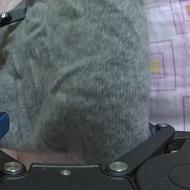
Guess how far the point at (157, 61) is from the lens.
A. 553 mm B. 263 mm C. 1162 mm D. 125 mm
D
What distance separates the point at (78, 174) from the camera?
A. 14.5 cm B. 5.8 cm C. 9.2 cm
B
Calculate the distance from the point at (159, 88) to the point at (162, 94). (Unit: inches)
0.2 in
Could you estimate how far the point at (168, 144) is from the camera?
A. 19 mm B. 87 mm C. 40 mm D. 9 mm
B
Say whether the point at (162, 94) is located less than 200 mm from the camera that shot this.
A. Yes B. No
A
